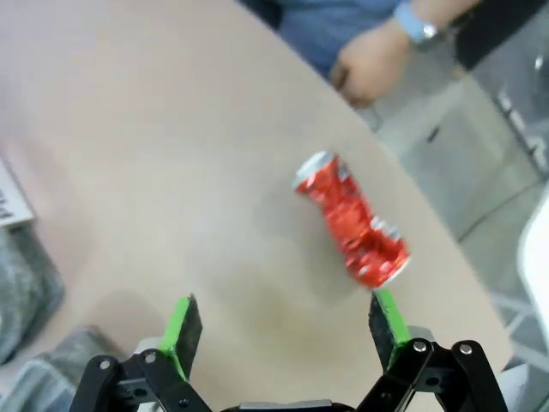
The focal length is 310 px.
When point (475,166) and point (153,235) are compared by distance to the camera, the closer is point (153,235).
The image puts point (466,206) at a depth of 4.0 feet.
Point (128,92) has a depth from the camera of 1.0 feet.
Between point (220,336) and point (473,148), the one lying at greater depth is point (473,148).
In this image, the depth of point (415,80) is roughly 4.0 feet.
Point (466,206) and point (415,80) are 2.0 feet apart.
The distance from point (153,235) to point (475,166) is 4.6 feet.
